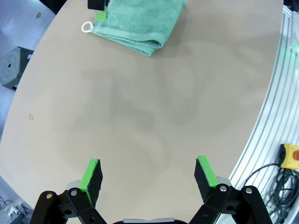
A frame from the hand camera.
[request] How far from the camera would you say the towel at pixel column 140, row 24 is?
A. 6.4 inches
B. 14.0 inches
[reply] B
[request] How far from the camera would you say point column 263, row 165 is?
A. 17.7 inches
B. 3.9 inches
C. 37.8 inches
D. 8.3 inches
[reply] A
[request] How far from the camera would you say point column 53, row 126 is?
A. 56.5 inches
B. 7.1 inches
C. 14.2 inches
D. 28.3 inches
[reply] C
